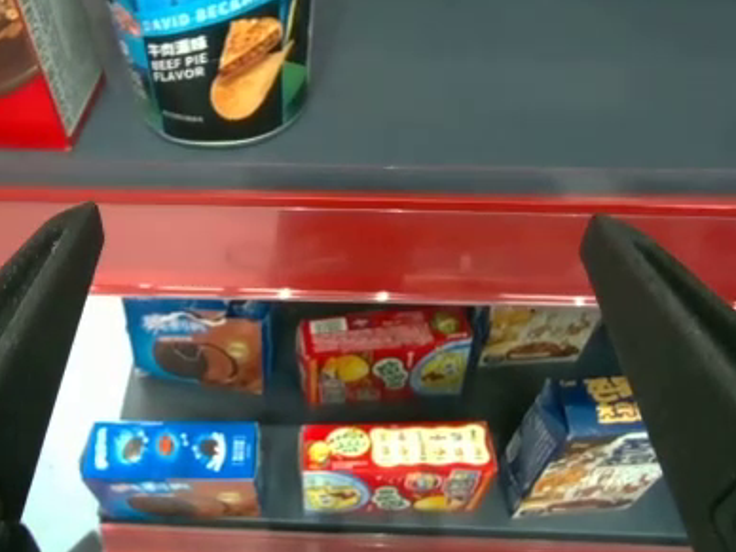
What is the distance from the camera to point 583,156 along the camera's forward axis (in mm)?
219

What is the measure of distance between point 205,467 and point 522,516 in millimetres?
259

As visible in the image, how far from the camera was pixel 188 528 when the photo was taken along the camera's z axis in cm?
48.6

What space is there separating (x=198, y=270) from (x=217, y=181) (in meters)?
0.032

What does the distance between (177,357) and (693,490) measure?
504 millimetres

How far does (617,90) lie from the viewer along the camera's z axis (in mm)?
246

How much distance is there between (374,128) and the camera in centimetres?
22.1

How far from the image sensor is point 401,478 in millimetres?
468

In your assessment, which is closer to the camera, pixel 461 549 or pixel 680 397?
pixel 680 397

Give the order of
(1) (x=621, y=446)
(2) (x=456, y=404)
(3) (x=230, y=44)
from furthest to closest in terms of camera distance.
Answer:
(2) (x=456, y=404) > (1) (x=621, y=446) > (3) (x=230, y=44)

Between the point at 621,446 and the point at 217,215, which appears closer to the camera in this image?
the point at 217,215

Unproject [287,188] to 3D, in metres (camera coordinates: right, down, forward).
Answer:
(-0.028, -0.030, 0.209)

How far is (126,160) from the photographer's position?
0.202 meters

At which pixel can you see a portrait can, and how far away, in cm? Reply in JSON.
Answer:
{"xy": [213, 21], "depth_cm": 17.7}

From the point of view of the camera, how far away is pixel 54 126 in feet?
0.645

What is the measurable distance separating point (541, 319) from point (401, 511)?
20.4 centimetres

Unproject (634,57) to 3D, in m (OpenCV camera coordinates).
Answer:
(0.106, -0.088, 0.262)

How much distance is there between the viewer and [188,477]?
439 millimetres
